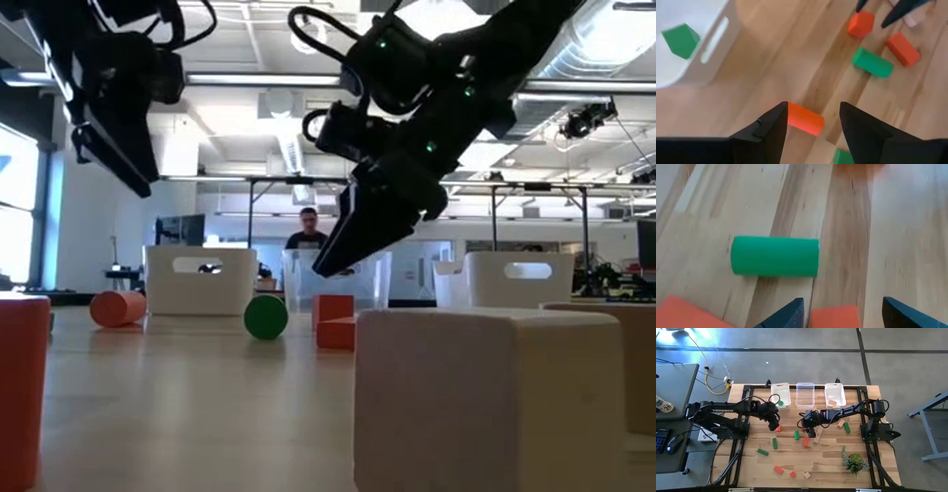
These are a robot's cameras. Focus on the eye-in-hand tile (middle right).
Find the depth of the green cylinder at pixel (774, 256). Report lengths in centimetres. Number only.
14.3

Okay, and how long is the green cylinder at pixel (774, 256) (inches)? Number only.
2.4

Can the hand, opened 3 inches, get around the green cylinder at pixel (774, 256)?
Yep.

